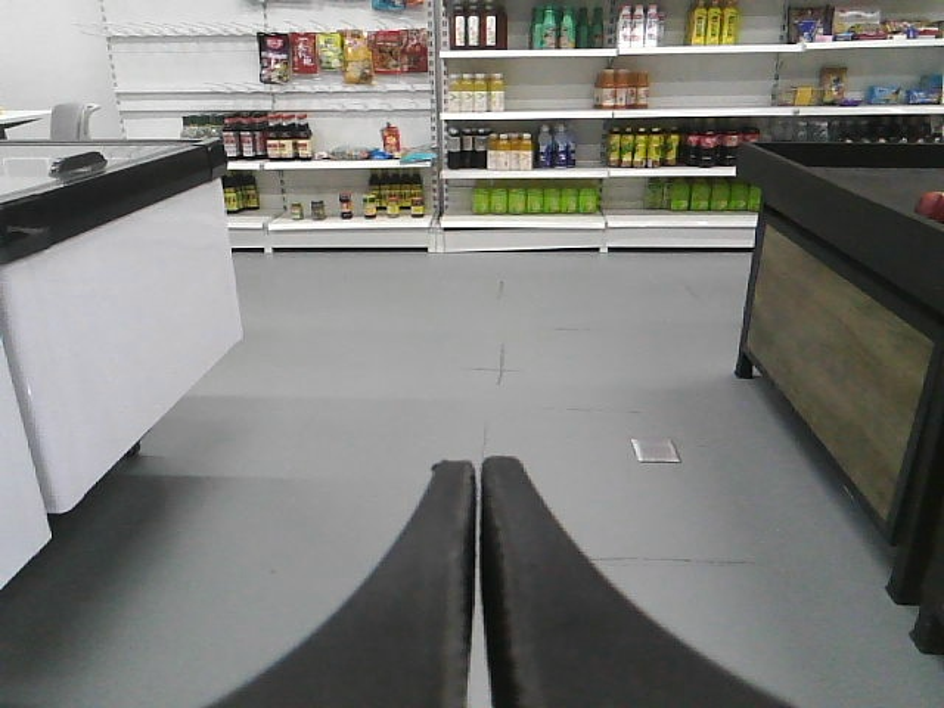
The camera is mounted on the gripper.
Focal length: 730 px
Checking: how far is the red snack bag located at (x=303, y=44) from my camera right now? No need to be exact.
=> 399 cm
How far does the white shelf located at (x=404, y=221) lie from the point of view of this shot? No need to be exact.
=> 399 cm
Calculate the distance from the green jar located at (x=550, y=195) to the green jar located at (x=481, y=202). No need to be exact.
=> 39 cm
